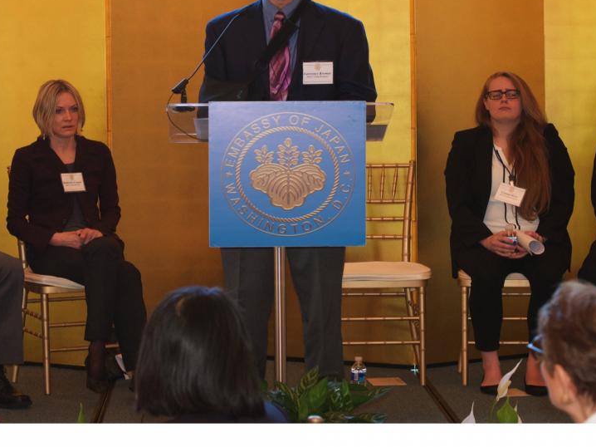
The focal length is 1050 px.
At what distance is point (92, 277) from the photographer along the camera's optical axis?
4.40m

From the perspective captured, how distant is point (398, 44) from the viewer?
16.6 ft

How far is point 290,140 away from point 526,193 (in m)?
1.78

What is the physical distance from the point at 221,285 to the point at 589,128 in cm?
200

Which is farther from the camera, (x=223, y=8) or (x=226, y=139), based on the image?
(x=223, y=8)

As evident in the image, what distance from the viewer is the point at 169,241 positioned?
5.14 m

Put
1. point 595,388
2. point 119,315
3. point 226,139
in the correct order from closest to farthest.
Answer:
1. point 595,388
2. point 226,139
3. point 119,315

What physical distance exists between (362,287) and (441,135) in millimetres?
1037

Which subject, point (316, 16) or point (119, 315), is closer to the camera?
point (316, 16)

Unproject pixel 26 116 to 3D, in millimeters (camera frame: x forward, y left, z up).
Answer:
(5107, 1336, 524)

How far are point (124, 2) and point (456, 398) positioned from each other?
2.42 metres

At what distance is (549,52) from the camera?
5.28m

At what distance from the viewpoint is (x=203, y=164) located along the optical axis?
5157 mm

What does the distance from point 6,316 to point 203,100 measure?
4.71 ft

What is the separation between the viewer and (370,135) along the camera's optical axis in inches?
133

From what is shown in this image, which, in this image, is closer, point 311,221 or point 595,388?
point 595,388

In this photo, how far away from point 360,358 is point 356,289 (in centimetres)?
33

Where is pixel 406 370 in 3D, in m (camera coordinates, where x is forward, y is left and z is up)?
(4.99, -0.51, -0.69)

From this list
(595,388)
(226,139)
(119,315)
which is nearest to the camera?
(595,388)

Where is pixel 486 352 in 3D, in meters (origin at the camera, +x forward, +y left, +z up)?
(4.47, -0.79, -0.54)

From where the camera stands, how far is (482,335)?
446cm

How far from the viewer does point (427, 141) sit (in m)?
5.13

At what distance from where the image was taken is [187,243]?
516 centimetres
